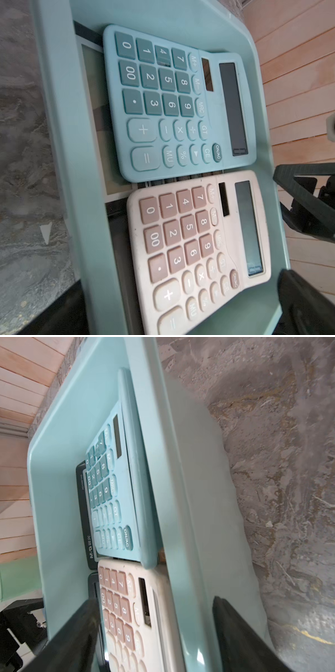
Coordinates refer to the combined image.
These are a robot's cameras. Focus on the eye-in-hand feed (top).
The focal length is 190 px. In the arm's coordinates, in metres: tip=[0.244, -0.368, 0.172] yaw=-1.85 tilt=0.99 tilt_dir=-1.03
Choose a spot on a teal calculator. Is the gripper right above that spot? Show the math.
Teal calculator: pixel (172, 101)
Going straight down, the gripper lands at: (146, 263)
Offset right in the picture: about 0.016 m
Offset up in the picture: about 0.111 m
Picture right, in the arm's axes = (cos(yaw), sin(yaw)) = (cos(-1.85), sin(-1.85)) = (-0.276, -0.961)
Picture up, in the arm's axes = (-sin(yaw), cos(yaw)) = (0.961, -0.276)
Move = offset right * picture right + offset up * picture up = 0.016 * (-0.276, -0.961) + 0.111 * (0.961, -0.276) = (0.102, -0.046) m
Goal = tip + move = (0.244, -0.368) + (0.102, -0.046) = (0.346, -0.414) m
Distance to move = sqrt(0.102^2 + (-0.046)^2) = 0.112 m
Lined up (within 0.02 m)? 0.112 >= 0.02, so no
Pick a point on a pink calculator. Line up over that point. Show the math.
Pink calculator: pixel (195, 246)
Going straight down, the gripper lands at: (146, 263)
Offset right in the picture: about 0.039 m
Offset up in the picture: about 0.005 m
Picture right, in the arm's axes = (cos(yaw), sin(yaw)) = (cos(-1.85), sin(-1.85)) = (-0.276, -0.961)
Picture up, in the arm's axes = (-sin(yaw), cos(yaw)) = (0.961, -0.276)
Move = offset right * picture right + offset up * picture up = 0.039 * (-0.276, -0.961) + 0.005 * (0.961, -0.276) = (-0.006, -0.039) m
Goal = tip + move = (0.244, -0.368) + (-0.006, -0.039) = (0.238, -0.407) m
Distance to move = sqrt((-0.006)^2 + (-0.039)^2) = 0.039 m
Lined up before moving (within 0.02 m)? 0.039 >= 0.02, so no
